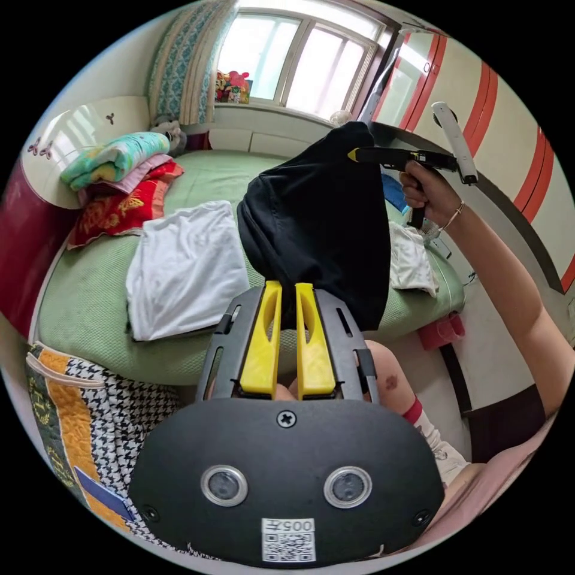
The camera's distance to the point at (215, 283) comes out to 41.2cm.
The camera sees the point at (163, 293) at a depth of 32.3cm.
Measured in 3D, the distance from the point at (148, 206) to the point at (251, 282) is 58.3cm.
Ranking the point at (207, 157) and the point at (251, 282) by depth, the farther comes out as the point at (207, 157).
